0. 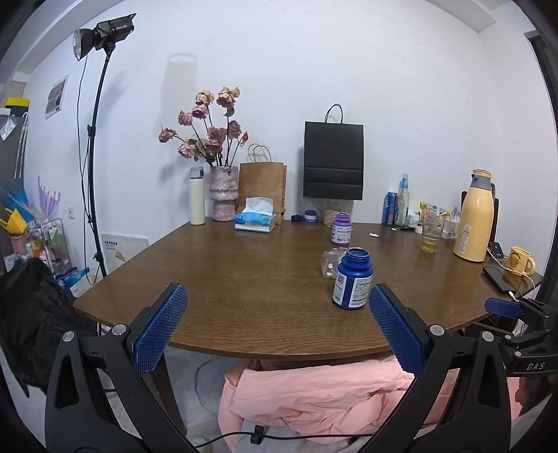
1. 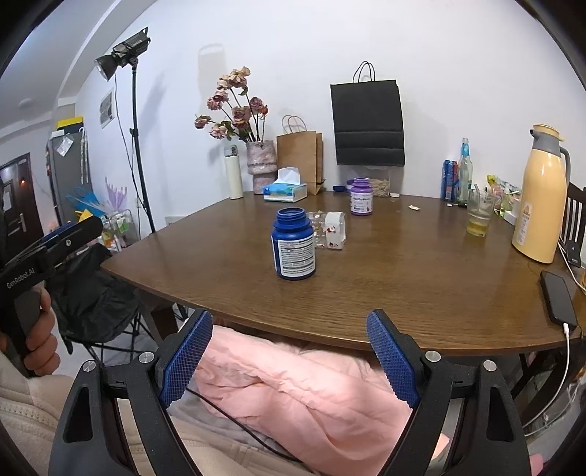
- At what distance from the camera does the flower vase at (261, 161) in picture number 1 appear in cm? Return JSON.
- {"result_cm": 90.5}
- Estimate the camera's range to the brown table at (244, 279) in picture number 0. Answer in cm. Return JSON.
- {"result_cm": 44.0}
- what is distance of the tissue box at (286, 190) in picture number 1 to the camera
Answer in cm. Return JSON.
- {"result_cm": 77.3}
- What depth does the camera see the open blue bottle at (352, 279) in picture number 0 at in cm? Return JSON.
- {"result_cm": 32.5}
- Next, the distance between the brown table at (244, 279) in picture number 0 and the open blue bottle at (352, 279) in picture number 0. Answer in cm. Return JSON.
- {"result_cm": 22.4}
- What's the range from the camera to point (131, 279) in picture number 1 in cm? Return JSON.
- {"result_cm": 37.5}
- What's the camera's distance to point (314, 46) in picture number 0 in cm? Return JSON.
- {"result_cm": 81.3}
